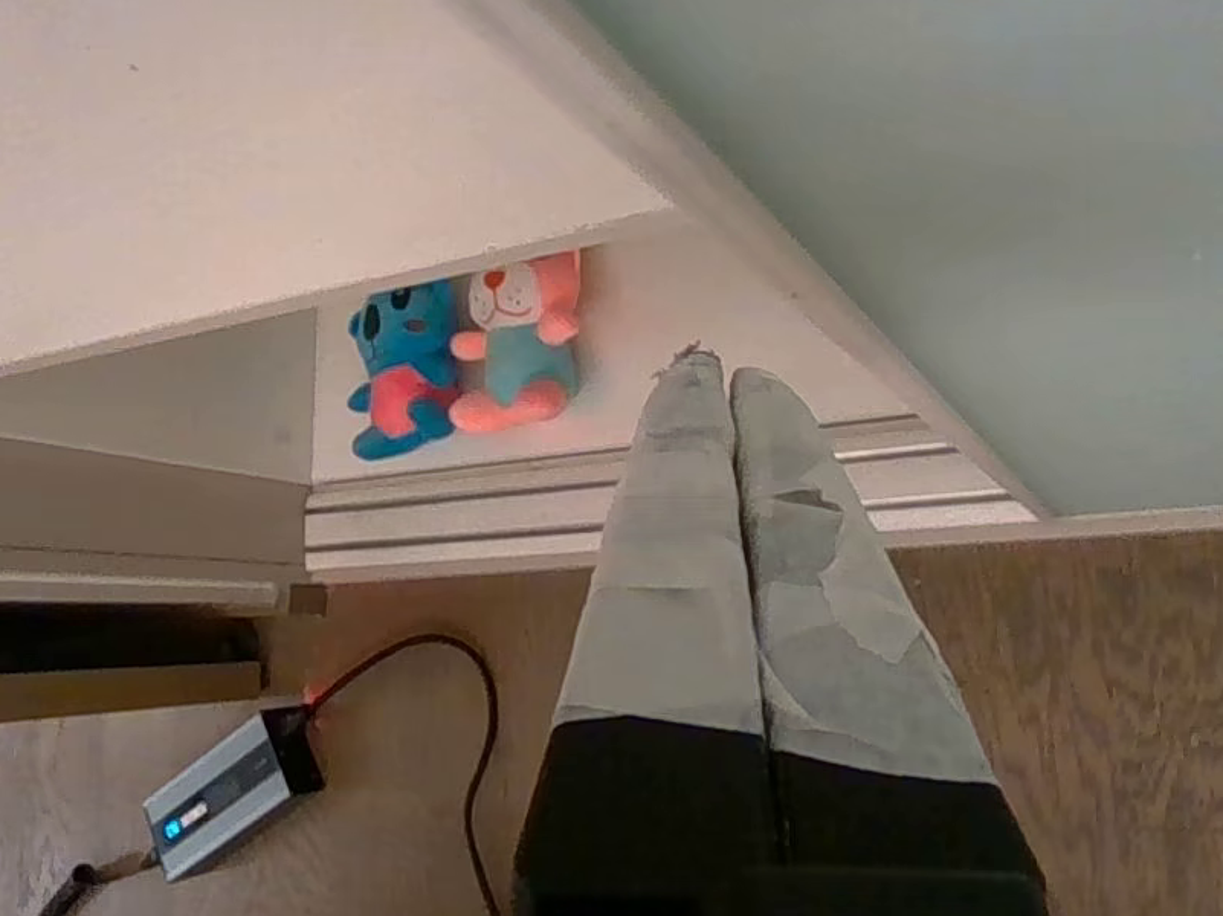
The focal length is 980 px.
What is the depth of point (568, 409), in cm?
96.9
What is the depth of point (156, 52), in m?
0.572
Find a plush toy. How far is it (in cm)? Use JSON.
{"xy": [406, 318], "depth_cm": 96.6}
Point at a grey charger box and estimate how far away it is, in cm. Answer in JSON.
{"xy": [257, 773], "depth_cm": 110.9}
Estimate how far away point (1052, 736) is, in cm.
81.6
